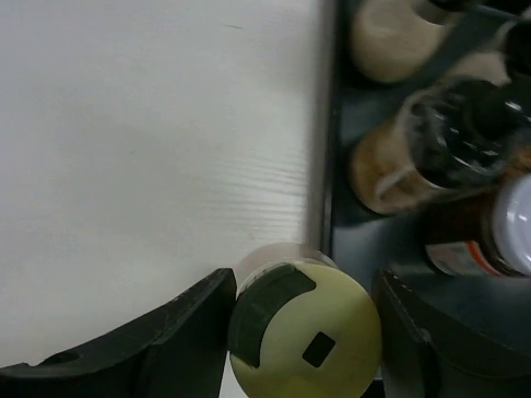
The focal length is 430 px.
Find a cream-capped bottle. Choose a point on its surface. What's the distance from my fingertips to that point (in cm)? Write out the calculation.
Where the fingertips would meet: at (302, 280), depth ≈ 14.9 cm
Cream-capped bottle: at (305, 341), depth ≈ 12.5 cm
Ahead = object depth - fingertip depth = 12.5 - 14.9 = -2.4 cm
Right of the fingertips ≈ 0.1 cm
Down from the fingertips ≈ 1.5 cm
Straight-line distance = √(ahead² + right² + down²) = √((-2.4)² + 0.1² + 1.5²) = 2.8 cm
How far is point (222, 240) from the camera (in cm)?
28.5
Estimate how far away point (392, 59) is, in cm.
29.3
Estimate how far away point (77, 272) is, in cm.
25.9
